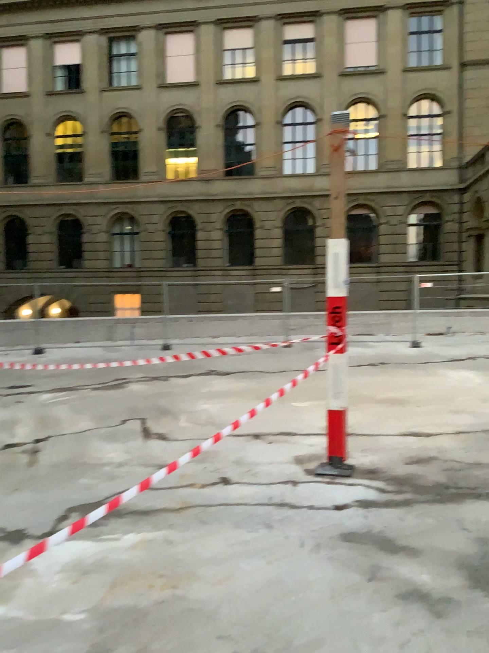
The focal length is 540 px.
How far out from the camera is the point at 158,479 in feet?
15.0

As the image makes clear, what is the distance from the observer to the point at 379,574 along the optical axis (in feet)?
9.59

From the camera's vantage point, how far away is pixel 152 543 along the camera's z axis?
342 centimetres

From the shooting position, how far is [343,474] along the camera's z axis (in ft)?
14.8

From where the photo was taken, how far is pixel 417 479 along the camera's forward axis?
4.38 metres

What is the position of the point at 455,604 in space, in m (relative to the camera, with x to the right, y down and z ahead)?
(1.03, 1.39, 2.63)

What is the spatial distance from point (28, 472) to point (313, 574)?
9.42 feet

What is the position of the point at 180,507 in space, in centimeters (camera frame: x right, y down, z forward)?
(-46, 138, 397)

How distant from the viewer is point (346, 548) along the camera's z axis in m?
3.23

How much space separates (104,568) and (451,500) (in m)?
2.45

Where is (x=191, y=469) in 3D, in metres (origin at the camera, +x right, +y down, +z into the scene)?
(-0.46, 1.32, 4.77)

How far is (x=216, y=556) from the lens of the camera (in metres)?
3.21

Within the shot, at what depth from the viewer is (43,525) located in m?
3.74

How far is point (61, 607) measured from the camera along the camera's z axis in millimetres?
2750
